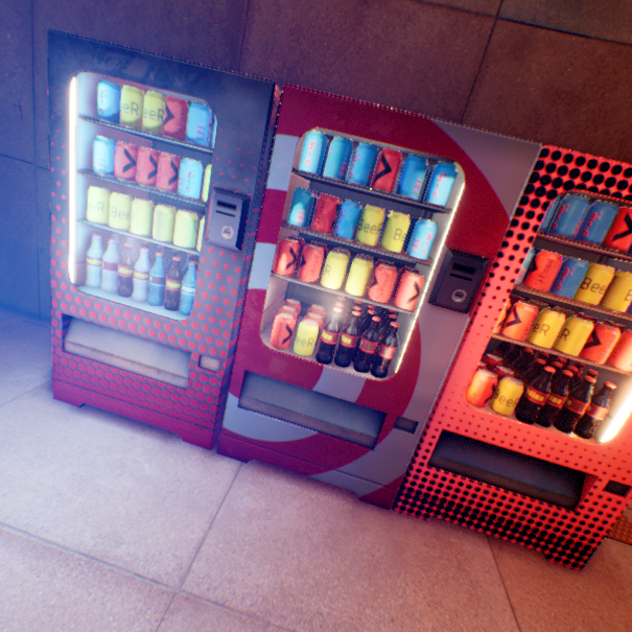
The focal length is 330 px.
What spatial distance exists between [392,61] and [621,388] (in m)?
2.27

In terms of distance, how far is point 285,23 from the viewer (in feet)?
6.82

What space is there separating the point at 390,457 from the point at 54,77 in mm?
2573

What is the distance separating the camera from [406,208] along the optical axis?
2184mm

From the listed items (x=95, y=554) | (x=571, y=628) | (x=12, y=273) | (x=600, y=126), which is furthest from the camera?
(x=12, y=273)

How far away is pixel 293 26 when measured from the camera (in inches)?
81.8

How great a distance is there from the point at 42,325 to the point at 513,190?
3.65 metres

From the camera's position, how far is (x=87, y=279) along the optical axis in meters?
2.10

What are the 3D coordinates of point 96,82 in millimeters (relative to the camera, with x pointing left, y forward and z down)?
(1169, 1769, -1248)

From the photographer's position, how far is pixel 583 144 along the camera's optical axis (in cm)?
202

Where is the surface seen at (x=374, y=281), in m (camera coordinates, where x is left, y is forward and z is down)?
(-0.31, 1.76, -0.18)

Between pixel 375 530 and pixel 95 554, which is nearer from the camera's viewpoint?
pixel 95 554

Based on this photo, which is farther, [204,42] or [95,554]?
[204,42]

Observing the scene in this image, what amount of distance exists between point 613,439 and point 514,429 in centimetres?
46

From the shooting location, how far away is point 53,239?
6.05ft

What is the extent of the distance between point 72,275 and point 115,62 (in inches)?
44.9

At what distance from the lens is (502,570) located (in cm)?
182

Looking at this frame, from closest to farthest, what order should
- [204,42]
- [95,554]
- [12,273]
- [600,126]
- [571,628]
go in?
1. [95,554]
2. [571,628]
3. [600,126]
4. [204,42]
5. [12,273]

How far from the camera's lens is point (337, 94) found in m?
2.15

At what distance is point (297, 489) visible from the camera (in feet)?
6.51

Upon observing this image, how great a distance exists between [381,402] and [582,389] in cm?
104

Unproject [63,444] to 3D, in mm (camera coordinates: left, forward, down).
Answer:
(1418, 1887, 720)

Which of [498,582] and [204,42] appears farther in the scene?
[204,42]
